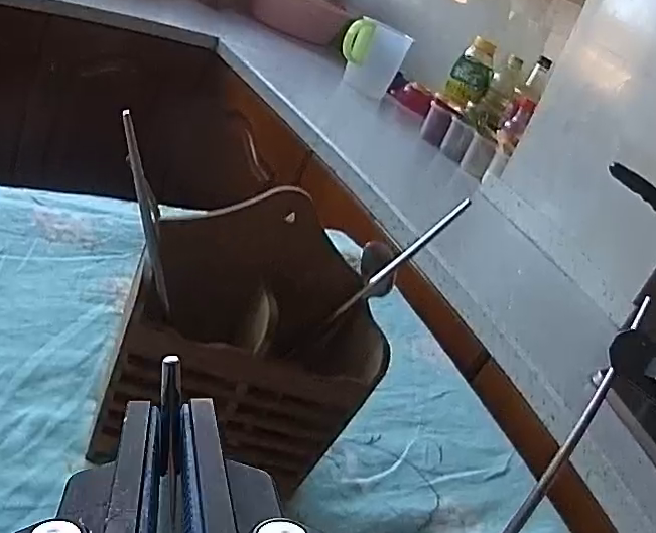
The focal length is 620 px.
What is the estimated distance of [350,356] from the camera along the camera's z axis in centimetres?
37.2

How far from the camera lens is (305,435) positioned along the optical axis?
36.7cm

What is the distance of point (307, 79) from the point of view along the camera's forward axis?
1.249m

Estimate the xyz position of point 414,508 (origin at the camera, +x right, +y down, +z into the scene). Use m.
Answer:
(0.074, 0.182, 0.450)

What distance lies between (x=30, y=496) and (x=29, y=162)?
1.083m

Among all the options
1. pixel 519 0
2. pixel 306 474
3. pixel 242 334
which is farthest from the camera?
pixel 519 0

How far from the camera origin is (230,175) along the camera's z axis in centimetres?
116.8

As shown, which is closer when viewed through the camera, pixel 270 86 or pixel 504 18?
pixel 270 86

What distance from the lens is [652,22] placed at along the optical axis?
32.39 inches

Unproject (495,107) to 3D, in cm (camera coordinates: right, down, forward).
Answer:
(37.6, -33.5, 129.3)

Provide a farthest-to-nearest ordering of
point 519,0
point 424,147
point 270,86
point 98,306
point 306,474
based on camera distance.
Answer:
point 519,0 → point 424,147 → point 270,86 → point 98,306 → point 306,474

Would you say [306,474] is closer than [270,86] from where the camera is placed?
Yes

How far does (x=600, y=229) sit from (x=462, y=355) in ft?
1.231

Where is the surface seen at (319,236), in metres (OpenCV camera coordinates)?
(-0.005, -0.018, 0.368)

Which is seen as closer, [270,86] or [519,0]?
[270,86]

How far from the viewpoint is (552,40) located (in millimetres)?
1228

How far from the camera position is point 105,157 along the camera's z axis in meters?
1.297

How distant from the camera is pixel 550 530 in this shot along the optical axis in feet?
1.655

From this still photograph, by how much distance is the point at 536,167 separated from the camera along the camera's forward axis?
1006mm

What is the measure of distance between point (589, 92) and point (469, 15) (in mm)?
611

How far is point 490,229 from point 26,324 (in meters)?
0.706

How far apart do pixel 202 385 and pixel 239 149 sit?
87.0cm

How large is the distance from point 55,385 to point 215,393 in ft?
0.426
